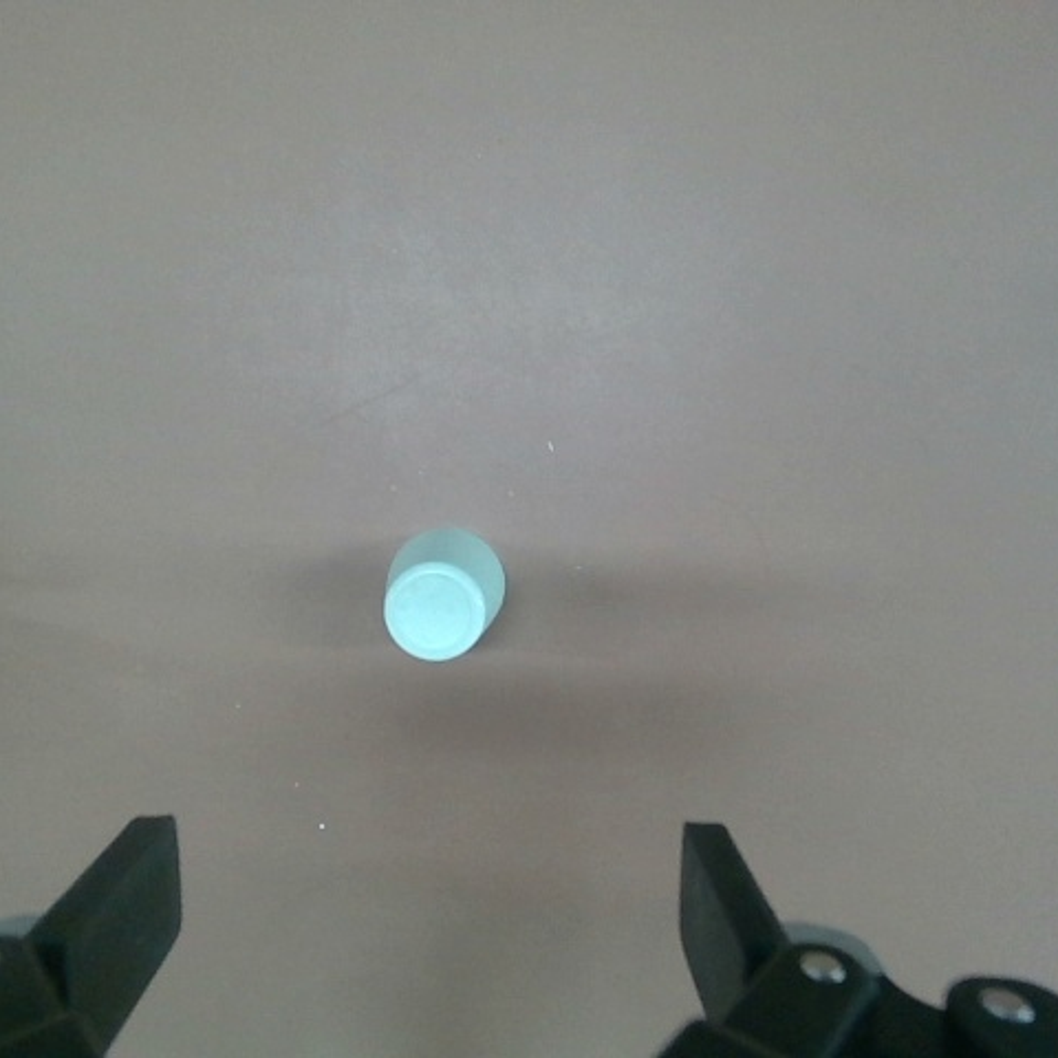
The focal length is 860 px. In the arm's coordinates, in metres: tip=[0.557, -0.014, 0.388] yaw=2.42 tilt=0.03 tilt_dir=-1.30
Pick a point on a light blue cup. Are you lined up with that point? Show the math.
Light blue cup: at (448, 574)
Spot straight below the gripper: (487, 577)
Offset right in the picture ≈ -0.021 m
Offset up in the picture ≈ 0.007 m
Picture right, in the arm's axes = (cos(yaw), sin(yaw)) = (cos(2.42), sin(2.42)) = (-0.751, 0.661)
Picture up, in the arm's axes = (-sin(yaw), cos(yaw)) = (-0.661, -0.751)
Move = offset right · picture right + offset up · picture up = -0.021 · (-0.751, 0.661) + 0.007 · (-0.661, -0.751) = (0.011, -0.019) m
Goal = tip + move = (0.557, -0.014) + (0.011, -0.019) = (0.568, -0.033) m
Length of the move = √(0.011² + (-0.019)²) = 0.022 m
Lined up (within 0.02 m)? 0.022 ≥ 0.02, so no
